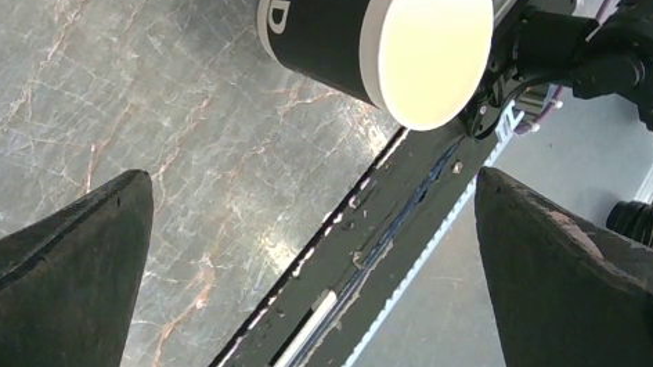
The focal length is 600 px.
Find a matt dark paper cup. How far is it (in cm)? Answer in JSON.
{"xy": [375, 24], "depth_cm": 26.5}
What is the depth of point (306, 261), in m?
0.425
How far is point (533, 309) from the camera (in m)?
0.107
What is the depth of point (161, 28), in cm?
30.9
